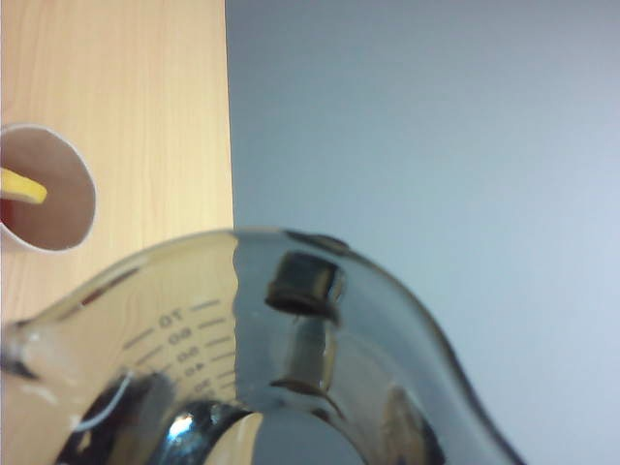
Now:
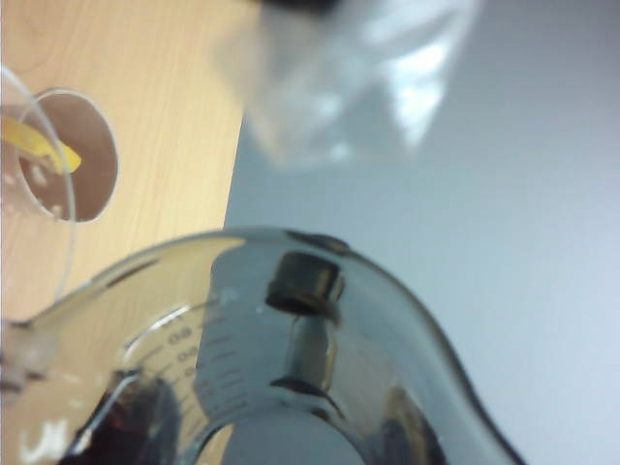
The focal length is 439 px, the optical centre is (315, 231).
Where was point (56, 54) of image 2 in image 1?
[22, 94]
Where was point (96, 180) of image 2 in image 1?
[77, 206]
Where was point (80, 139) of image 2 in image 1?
[53, 169]
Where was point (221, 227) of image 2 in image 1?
[231, 227]
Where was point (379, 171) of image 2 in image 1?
[377, 139]
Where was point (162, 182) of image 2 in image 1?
[159, 195]
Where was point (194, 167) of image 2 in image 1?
[189, 174]
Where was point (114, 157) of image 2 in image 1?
[89, 180]
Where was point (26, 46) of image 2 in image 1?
out of view
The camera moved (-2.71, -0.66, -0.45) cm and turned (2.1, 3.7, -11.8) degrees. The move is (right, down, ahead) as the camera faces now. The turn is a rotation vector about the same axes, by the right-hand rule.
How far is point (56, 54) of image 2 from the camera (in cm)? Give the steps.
In image 1: (22, 94)
Lens distortion: small
Corrected for the turn = (22, 94) rotated by (-2.1, -3.7, 11.8) degrees = (18, 44)
Disparity in x = 18 − 56 = -38 px
Pixels from centre = 18 − 315 = -297 px
Depth = (focal length × move right − pixels from centre × move ahead) ÷ disparity = (439 × (-2.71) − (-297) × (-0.45)) ÷ (-38) = (-1189.69 − 133.65) ÷ (-38) = -1323.34 ÷ (-38) = 34.8 cm
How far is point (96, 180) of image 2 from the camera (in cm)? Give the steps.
In image 1: (77, 206)
Lens distortion: small
Corrected for the turn = (77, 206) rotated by (-2.1, -3.7, 11.8) degrees = (49, 169)
Disparity in x = 49 − 96 = -47 px
Pixels from centre = 49 − 315 = -266 px
Depth = (focal length × move right − pixels from centre × move ahead) ÷ disparity = (439 × (-2.71) − (-266) × (-0.45)) ÷ (-47) = (-1189.69 − 119.7) ÷ (-47) = -1309.39 ÷ (-47) = 27.9 cm
